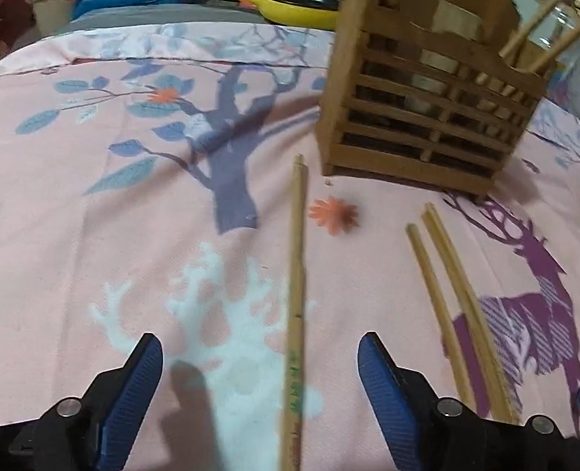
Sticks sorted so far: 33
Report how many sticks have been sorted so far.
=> 33 sticks
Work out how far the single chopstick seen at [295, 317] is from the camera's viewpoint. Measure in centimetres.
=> Approximately 15.5 cm
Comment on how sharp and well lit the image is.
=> The scene is evenly and brightly lit, but the image looks somewhat soft.
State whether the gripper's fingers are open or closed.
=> The gripper's fingers are open, with a wide gap between them.
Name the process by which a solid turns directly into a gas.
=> A solid turning directly into a gas is called sublimation.
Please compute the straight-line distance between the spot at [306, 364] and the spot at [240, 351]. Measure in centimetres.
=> Approximately 2.9 cm
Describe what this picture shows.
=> Several thin wooden sticks that look like chopsticks lie on a pink cloth printed with trees and coral-like shapes, next to a brown slatted holder, with dark gripper fingers at the bottom edge.
